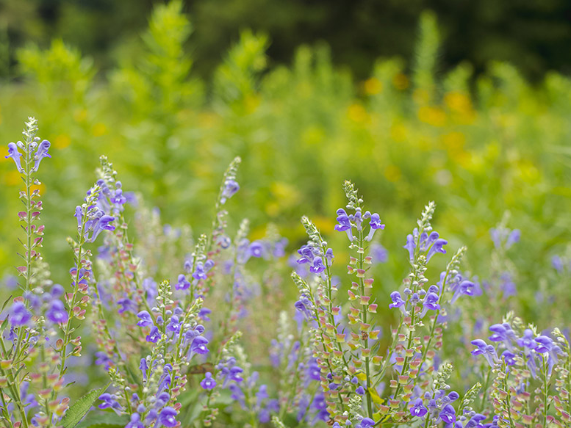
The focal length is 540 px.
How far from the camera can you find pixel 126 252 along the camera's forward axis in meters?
1.30

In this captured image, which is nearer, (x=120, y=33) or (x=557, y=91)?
(x=557, y=91)

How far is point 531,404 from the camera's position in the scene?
1.77 metres

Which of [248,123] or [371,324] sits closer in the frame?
[371,324]

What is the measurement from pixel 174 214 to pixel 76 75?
123 cm

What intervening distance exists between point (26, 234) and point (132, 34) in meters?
20.9

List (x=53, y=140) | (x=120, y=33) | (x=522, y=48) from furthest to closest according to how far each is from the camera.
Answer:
(x=120, y=33) > (x=522, y=48) > (x=53, y=140)

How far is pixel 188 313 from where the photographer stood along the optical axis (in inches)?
42.8

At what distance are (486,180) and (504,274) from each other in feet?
4.75

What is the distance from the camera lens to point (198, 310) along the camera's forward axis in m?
1.16

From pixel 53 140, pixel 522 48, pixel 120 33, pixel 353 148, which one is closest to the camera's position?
pixel 53 140

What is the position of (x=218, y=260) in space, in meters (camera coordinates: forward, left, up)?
(1.75, 0.22, -0.15)

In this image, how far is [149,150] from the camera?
3.76m

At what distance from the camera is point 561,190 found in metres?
2.57

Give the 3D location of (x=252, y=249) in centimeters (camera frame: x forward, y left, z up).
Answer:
(149, 9, -10)

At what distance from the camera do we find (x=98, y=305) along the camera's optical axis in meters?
1.23

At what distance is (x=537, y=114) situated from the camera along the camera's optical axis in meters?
8.58

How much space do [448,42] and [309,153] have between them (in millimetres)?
13869

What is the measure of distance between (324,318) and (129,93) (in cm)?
349

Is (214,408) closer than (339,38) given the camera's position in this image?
Yes

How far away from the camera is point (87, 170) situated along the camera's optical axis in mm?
3899

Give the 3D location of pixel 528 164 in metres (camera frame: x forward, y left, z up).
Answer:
(4.51, -1.97, 0.40)

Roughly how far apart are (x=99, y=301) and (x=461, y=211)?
294cm
